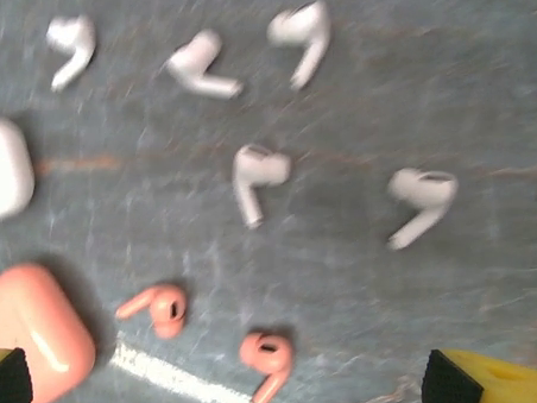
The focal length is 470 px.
How far left or right of the fingertips is the earbuds at pixel (254, 178) (cm)? Tell me briefly.
Answer: 1.2 cm right, more or less.
After going 20 cm forward, am I still short of the earbuds at pixel (254, 178)?
Answer: No.
